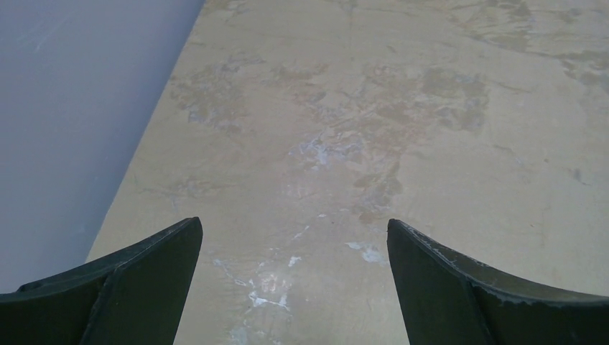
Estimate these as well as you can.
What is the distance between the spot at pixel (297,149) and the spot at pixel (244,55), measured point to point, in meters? 0.163 meters.
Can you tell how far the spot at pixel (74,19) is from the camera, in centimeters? 29.4 centimeters.
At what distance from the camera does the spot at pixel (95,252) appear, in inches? 12.7 inches.
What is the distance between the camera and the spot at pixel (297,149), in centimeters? 34.5 centimeters.
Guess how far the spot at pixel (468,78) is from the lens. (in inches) 14.1 inches.
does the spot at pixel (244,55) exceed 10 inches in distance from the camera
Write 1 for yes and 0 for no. 1
